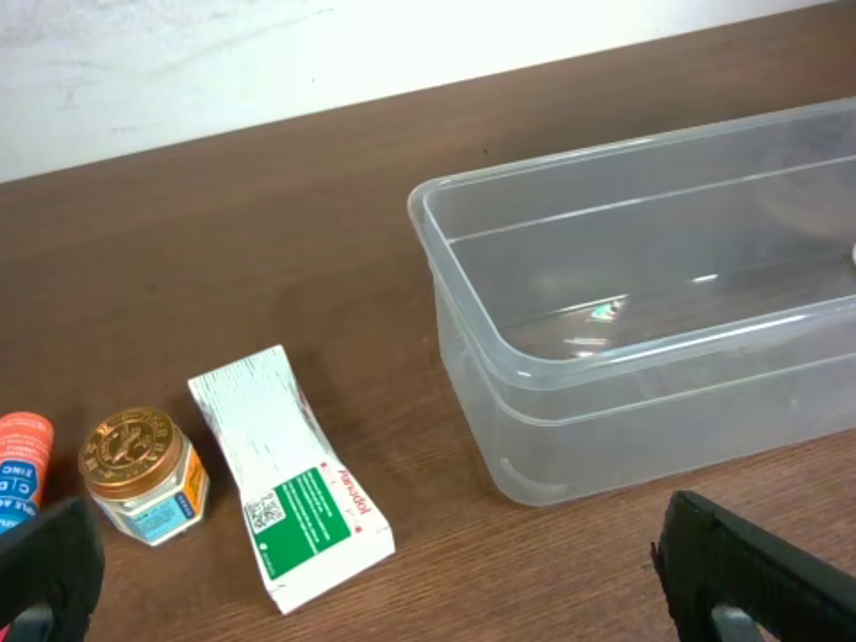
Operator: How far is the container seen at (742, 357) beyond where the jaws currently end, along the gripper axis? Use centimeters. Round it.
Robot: 10
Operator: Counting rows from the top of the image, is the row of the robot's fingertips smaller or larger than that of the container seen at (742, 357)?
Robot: larger
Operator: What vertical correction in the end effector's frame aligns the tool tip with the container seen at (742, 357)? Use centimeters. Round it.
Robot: down by 3
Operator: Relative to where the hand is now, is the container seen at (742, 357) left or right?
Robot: right
